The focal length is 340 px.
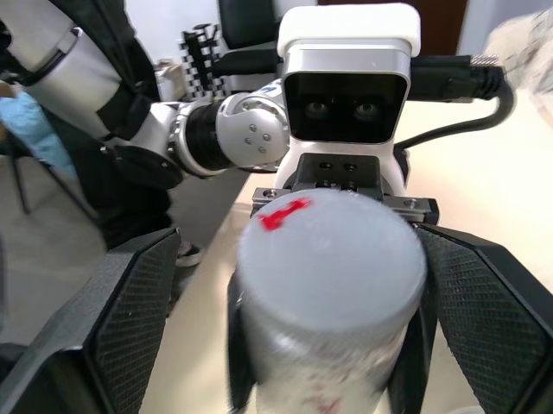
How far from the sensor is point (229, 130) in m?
0.253

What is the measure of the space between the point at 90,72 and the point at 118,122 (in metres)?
0.043

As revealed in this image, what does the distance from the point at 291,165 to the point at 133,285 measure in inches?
4.17

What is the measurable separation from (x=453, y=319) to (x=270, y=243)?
46mm

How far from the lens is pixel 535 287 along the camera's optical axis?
0.205 feet

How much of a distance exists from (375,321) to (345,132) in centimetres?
9.1

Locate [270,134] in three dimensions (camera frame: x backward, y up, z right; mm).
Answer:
(-241, 50, 0)

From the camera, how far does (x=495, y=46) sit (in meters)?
1.171

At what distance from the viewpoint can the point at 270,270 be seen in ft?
0.250

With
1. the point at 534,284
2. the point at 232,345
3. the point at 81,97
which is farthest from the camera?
the point at 81,97

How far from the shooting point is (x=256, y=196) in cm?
13.6

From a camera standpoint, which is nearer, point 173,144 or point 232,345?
point 232,345

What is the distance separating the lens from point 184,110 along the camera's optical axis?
28.8 centimetres

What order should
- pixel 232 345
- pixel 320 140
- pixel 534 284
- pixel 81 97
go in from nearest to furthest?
pixel 534 284 → pixel 232 345 → pixel 320 140 → pixel 81 97

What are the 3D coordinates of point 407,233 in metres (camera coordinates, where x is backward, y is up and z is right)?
(-0.085, -0.007, 0.034)

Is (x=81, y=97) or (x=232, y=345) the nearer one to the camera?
(x=232, y=345)

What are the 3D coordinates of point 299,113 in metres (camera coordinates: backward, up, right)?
(-0.136, 0.037, 0.012)

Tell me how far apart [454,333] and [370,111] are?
80 millimetres

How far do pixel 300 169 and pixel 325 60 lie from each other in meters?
0.047

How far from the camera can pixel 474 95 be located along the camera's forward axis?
0.134 meters

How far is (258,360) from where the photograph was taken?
80 mm

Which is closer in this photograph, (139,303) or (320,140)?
(139,303)

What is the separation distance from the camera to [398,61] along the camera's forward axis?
0.105 metres
